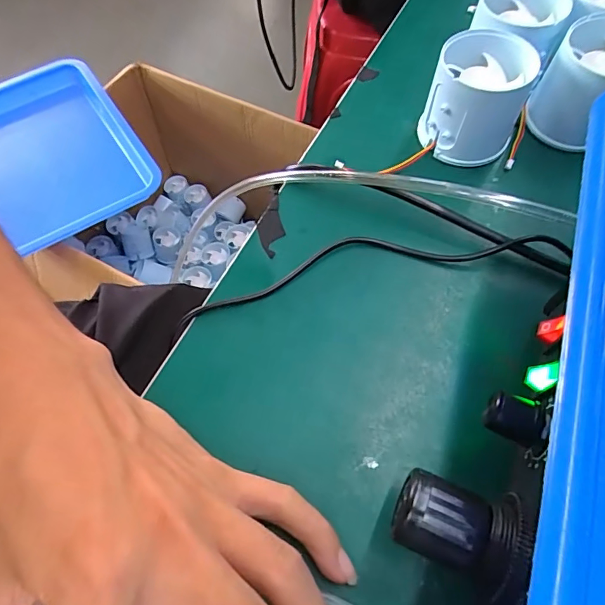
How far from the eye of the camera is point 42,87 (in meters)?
0.76

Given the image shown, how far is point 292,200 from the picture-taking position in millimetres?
269

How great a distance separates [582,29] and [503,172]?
0.286ft

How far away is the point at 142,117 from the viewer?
35.42 inches

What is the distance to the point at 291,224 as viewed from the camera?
0.26 meters

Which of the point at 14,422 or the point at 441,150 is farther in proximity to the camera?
the point at 441,150

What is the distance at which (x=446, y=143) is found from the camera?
0.27 meters

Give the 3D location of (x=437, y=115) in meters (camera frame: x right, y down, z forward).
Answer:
(0.078, -0.108, 0.265)

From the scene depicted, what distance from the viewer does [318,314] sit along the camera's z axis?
238 millimetres

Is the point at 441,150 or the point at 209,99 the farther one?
the point at 209,99

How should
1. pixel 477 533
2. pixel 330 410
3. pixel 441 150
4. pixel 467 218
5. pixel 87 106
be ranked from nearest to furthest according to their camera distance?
pixel 477 533 < pixel 330 410 < pixel 467 218 < pixel 441 150 < pixel 87 106

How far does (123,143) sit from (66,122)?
0.459ft

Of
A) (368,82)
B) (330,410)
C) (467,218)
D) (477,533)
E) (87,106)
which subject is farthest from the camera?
(87,106)

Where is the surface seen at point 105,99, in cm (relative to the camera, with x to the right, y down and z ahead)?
(-31.2, -32.2, 72.7)

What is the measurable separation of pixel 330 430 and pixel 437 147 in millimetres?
180

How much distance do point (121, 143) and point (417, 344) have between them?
2.098 feet

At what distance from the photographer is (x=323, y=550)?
17.7 cm

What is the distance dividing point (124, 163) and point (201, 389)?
592 mm

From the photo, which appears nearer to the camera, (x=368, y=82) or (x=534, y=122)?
(x=534, y=122)

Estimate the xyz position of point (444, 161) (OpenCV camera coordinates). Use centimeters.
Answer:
(8.7, -8.6, 28.0)

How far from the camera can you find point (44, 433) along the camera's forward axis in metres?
0.16

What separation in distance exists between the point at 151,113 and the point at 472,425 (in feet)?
2.85

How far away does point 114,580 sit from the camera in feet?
0.42
